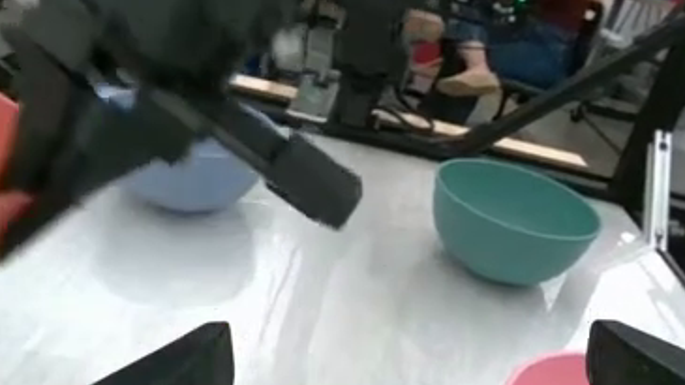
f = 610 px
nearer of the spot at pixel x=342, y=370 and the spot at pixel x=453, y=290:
the spot at pixel x=342, y=370
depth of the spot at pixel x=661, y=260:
65.3 centimeters
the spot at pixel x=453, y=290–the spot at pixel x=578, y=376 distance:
18.6 centimeters
